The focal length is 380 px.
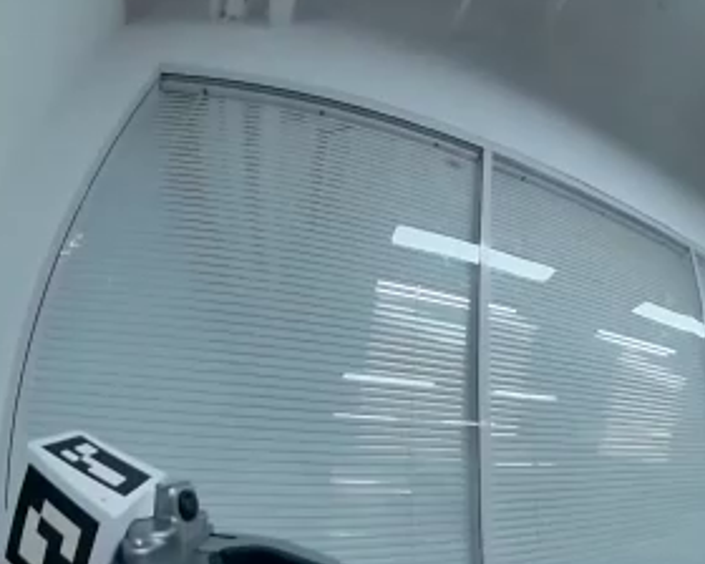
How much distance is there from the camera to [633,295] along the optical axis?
1.156 meters

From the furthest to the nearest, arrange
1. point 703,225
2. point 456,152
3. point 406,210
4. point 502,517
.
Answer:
point 703,225 > point 456,152 > point 406,210 > point 502,517

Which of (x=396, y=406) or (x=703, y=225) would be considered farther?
(x=703, y=225)

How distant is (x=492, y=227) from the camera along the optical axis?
1.177 metres

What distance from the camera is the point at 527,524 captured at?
738 mm

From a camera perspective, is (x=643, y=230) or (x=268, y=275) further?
(x=643, y=230)

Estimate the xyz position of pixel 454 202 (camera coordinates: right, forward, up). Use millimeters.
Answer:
(299, 1214, 256)

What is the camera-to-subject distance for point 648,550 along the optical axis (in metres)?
0.691

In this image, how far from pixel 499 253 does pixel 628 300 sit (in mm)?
538

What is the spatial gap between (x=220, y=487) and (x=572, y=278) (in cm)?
115.8

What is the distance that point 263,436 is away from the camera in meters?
0.831

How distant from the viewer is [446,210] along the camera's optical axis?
3.920ft

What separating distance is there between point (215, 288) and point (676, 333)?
154.6 centimetres

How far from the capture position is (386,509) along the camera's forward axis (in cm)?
76.6

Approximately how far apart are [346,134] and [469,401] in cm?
89.5

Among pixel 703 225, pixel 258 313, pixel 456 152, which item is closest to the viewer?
pixel 258 313

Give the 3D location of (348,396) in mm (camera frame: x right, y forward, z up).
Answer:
(-19, 889, -256)

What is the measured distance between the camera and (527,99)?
157.6 centimetres

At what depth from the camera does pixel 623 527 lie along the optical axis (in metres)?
0.730

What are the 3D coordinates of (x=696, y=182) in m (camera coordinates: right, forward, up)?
(1.835, 1.664, 0.756)

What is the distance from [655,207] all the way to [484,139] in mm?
906

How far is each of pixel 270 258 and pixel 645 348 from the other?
1221 mm
